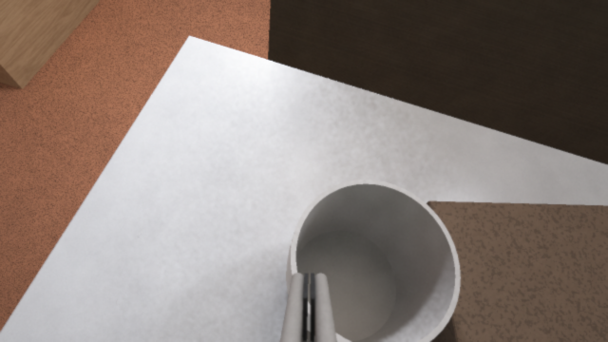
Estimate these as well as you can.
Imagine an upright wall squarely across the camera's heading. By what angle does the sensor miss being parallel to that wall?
62°
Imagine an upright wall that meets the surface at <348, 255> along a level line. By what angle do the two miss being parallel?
90°
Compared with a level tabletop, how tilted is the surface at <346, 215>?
86°
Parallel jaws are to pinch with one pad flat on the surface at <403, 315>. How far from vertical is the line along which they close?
85°
